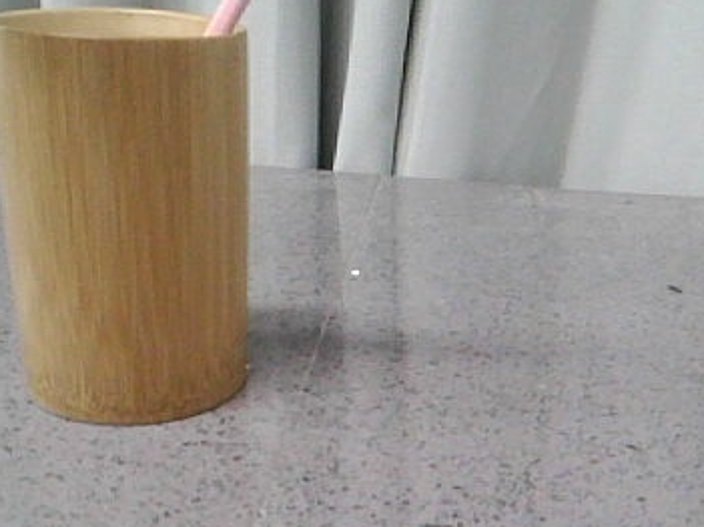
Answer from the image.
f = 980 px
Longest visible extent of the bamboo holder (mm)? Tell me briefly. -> Based on the photo, the length of the bamboo holder is estimated at 149 mm.
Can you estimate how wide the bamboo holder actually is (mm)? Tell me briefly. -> From the image, the width of the bamboo holder is estimated at 77 mm.
